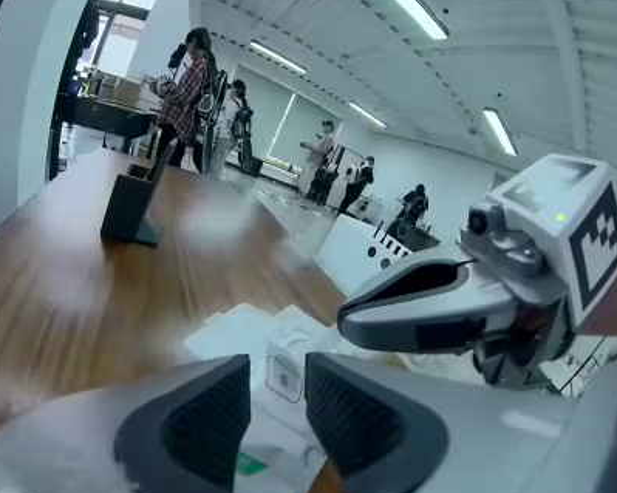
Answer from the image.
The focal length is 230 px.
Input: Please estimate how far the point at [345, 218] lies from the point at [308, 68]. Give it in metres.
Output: 3.6
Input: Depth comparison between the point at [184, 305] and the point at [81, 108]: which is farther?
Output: point at [81, 108]
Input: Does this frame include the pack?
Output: Yes
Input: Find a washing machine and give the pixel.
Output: Not in view
